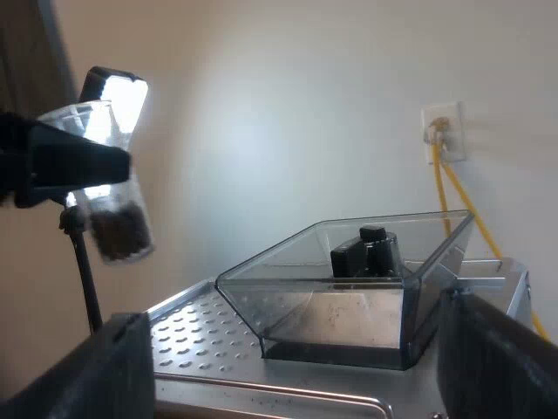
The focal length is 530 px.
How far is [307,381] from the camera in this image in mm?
302

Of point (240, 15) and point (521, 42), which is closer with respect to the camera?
point (521, 42)

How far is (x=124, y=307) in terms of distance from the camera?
1.676 meters

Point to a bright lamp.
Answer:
(118, 92)

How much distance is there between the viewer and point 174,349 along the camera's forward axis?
15.09 inches

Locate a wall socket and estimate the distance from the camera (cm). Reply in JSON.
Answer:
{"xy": [442, 131], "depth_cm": 116.0}

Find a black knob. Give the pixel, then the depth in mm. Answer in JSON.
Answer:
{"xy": [370, 249], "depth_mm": 401}

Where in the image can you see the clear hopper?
(349,288)

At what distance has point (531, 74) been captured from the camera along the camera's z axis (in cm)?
107.6

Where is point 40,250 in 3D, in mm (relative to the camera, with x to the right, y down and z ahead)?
(-856, 107, 1867)

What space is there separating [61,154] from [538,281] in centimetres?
105.3

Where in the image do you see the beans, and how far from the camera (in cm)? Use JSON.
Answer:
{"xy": [120, 231], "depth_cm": 40.3}

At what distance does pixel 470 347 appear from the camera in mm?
98

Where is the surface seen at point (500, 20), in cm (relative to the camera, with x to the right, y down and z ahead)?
(42.9, -39.9, 107.8)

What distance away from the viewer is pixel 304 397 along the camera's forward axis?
11.28 inches

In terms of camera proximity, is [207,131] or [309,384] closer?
[309,384]

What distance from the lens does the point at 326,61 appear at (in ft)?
4.075

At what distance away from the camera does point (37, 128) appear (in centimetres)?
32.6

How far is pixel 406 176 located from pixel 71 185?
3.106 ft

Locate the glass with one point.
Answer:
(113, 205)

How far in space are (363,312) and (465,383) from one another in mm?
200

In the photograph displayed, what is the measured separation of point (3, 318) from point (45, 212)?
547 mm

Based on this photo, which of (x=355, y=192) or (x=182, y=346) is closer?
(x=182, y=346)
